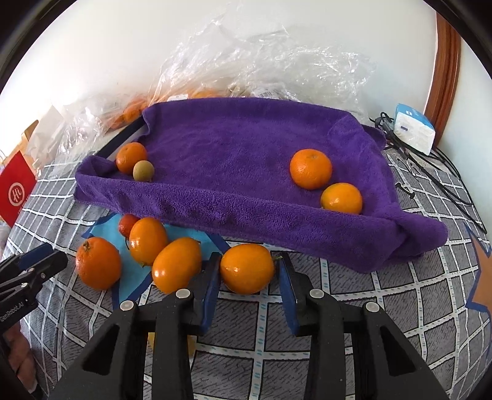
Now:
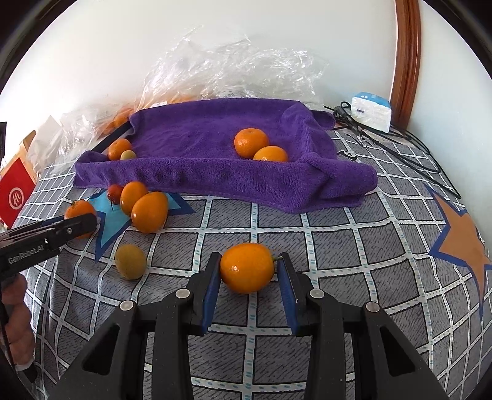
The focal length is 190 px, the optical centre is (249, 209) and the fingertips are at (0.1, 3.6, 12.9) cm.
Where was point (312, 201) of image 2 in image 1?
[387, 260]
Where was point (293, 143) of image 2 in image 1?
[352, 170]
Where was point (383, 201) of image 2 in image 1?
[441, 254]
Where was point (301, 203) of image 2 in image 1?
[376, 263]
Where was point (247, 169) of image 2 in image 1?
[327, 224]
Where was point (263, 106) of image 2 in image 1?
[309, 112]
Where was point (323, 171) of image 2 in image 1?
[406, 230]
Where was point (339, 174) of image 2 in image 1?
[420, 235]
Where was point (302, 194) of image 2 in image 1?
[380, 254]
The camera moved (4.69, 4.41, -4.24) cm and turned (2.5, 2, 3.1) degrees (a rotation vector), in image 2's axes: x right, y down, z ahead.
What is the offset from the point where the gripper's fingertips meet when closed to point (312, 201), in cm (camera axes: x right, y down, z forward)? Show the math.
Same point in image 1: (387, 260)
Lens distortion: too large to triangulate
Estimated depth ≈ 15.5 cm
Right of the camera ≈ 5.3 cm
Down from the camera ≈ -0.7 cm
From the fingertips = (right, down, depth) - fingertips = (5.3, -0.7, 15.5) - (0.1, 3.6, 12.9) = (5.2, -4.3, 2.6) cm
Between the fingers? no
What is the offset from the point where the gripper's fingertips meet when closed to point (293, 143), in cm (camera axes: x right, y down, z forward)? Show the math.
Same point in image 1: (352, 170)
Lens distortion: too large to triangulate
Estimated depth ≈ 22.1 cm
Right of the camera ≈ 5.4 cm
Down from the camera ≈ -8.2 cm
From the fingertips = (right, down, depth) - fingertips = (5.4, -8.2, 22.1) - (0.1, 3.6, 12.9) = (5.3, -11.8, 9.2) cm
Between the fingers? no
